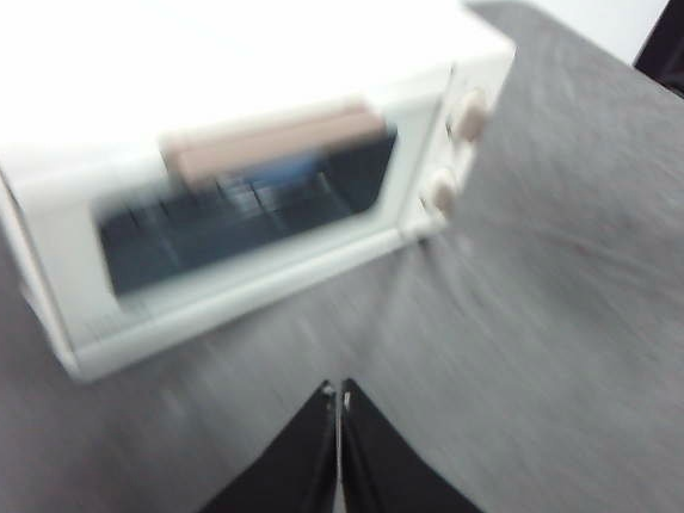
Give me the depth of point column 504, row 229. Approximately 60 cm.
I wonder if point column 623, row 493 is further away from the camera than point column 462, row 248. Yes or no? No.
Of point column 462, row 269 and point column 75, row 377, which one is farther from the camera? Point column 462, row 269.
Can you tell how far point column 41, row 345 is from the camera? Approximately 41 cm.
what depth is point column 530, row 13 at Approximately 108 cm.
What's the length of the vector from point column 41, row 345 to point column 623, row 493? Approximately 45 cm.
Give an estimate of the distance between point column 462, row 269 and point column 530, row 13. Approximately 76 cm.
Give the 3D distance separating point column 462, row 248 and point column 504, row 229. Approximately 7 cm.
